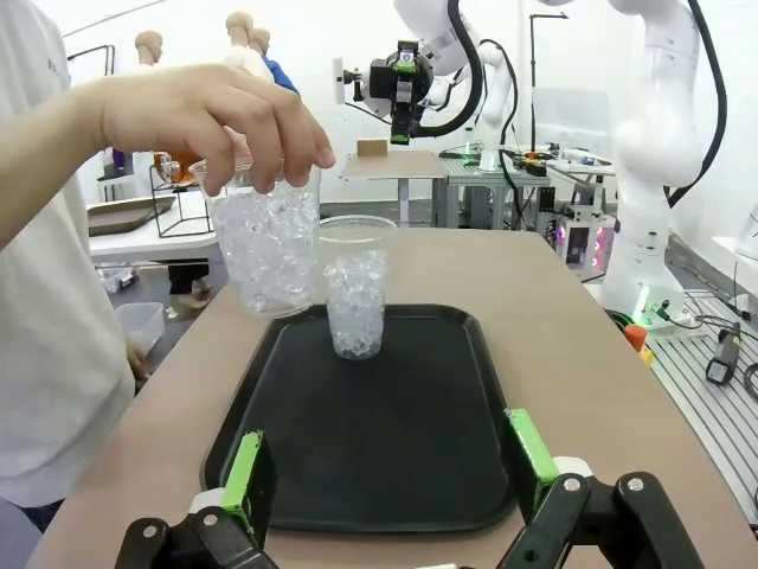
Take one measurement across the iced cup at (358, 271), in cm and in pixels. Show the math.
Real size ≈ 16.1 cm
Opposite edges: (358, 216), (358, 359)
Size in the image = 359 − 216 = 143 px
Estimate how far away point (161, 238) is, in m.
0.912
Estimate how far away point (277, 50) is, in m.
3.543
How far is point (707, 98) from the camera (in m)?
2.363
